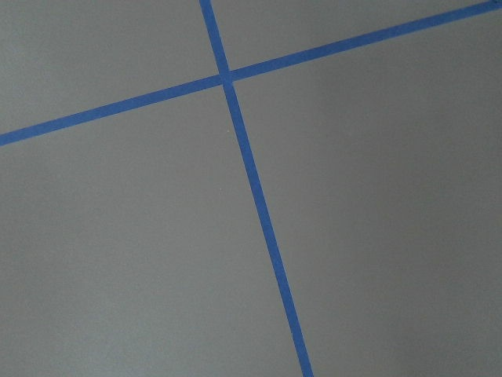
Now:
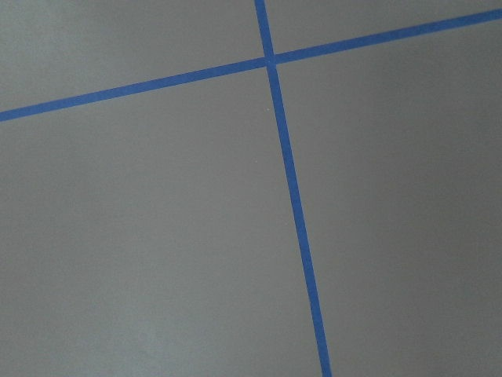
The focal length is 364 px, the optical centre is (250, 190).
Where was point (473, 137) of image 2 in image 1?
[441, 142]
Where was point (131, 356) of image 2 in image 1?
out of view
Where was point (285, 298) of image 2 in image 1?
[265, 329]
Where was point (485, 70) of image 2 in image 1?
[447, 73]
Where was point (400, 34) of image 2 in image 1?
[359, 42]
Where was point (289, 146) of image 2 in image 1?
[255, 168]
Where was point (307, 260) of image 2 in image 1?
[285, 287]
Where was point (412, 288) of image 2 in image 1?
[394, 303]
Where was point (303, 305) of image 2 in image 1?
[285, 335]
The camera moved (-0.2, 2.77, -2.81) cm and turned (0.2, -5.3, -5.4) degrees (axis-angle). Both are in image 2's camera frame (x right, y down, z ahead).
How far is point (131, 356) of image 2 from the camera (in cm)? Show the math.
Same point in image 1: out of view, so can't triangulate
Estimated depth ≈ 39.9 cm
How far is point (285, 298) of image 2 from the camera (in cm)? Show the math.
Same point in image 1: (265, 329)
Lens distortion: small
Corrected for the turn = (265, 329) rotated by (-0.2, 5.3, 5.4) degrees = (286, 334)
Shift in y = 334 − 298 = 36 px
Pixels from centre = 334 − 190 = 144 px
Depth = (focal length × move down − pixels from centre × move ahead) / shift = (364 × 2.77 − 144 × (-2.81)) / 36 = (1008.28 − (-404.64)) / 36 = 1412.92 / 36 = 39.2 cm
